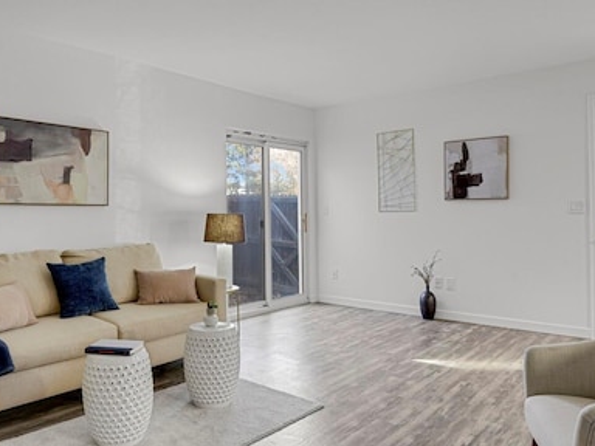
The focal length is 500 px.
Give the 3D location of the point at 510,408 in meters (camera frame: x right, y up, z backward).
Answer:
(1.23, -1.08, -3.17)

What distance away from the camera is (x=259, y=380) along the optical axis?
346 cm

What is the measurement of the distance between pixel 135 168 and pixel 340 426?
275 cm

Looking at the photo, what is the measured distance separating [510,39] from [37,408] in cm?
426

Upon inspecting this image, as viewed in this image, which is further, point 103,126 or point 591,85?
point 591,85

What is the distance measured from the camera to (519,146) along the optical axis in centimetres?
513

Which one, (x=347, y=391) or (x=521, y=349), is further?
(x=521, y=349)

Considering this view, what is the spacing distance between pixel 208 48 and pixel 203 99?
1.03 metres

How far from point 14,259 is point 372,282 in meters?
4.01

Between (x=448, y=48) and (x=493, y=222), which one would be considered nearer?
(x=448, y=48)

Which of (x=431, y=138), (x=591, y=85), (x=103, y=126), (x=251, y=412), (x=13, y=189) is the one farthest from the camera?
(x=431, y=138)

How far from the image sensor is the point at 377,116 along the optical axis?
6.01m

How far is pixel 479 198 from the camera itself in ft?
17.7

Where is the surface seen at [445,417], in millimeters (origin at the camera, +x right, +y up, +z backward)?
(814, -1092, -2991)

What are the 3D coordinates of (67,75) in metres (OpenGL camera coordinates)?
(-1.83, 1.18, -3.76)

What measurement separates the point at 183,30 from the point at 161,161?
1379 mm

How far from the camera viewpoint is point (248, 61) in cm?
433

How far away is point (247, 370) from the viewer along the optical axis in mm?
3647

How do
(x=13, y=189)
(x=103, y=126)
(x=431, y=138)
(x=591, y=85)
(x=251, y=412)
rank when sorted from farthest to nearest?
(x=431, y=138) > (x=591, y=85) > (x=103, y=126) > (x=13, y=189) > (x=251, y=412)

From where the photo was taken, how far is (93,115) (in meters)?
3.96

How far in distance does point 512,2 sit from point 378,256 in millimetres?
3266

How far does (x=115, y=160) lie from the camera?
4142mm

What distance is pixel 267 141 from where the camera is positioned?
581 centimetres
